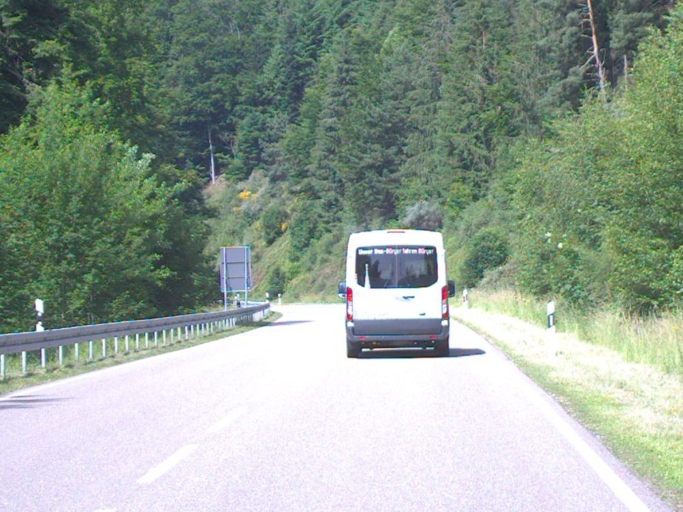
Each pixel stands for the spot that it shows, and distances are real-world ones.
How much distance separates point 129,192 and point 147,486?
176 feet

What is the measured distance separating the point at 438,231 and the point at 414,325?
6.06 feet

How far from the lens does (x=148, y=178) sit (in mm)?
76778

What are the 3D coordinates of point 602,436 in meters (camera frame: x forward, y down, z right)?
(22.42, 1.73, 2.52)

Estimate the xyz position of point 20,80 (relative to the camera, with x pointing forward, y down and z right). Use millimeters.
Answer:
(79407, -5925, -10876)

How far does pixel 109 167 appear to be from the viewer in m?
69.7

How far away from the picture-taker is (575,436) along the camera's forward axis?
22199mm

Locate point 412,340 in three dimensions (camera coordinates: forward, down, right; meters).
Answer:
(43.83, 1.57, 1.34)

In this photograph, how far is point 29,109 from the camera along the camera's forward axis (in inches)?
3150

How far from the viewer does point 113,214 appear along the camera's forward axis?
70932mm

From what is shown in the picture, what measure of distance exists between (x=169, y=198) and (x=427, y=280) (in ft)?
110

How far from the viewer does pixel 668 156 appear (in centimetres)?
4890

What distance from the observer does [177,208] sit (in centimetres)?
7650

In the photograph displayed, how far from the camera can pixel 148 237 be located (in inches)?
3011

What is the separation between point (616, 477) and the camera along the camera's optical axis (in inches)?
708
